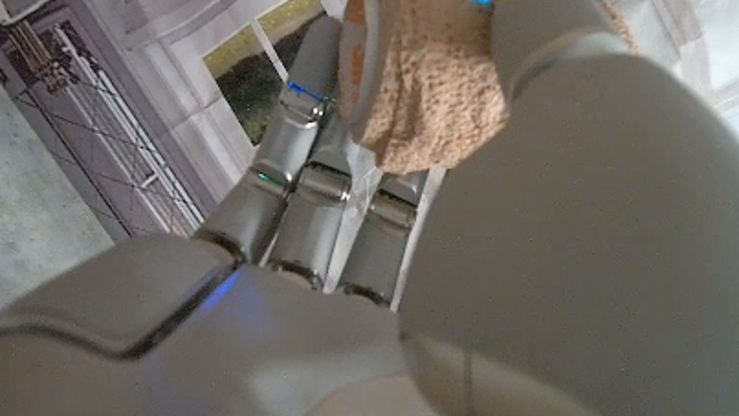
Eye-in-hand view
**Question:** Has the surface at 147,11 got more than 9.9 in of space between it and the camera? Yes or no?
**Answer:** yes

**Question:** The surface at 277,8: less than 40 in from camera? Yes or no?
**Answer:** yes

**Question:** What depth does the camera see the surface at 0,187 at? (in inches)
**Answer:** Its depth is about 21 in.

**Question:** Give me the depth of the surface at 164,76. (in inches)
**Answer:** 20 in from the camera.

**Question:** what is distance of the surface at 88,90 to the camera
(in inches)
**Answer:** The camera is 19 in from the surface at 88,90.

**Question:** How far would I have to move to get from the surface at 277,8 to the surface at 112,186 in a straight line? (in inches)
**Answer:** Just about 11 in.

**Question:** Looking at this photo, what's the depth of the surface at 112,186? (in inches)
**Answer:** Estimated at 20 in.

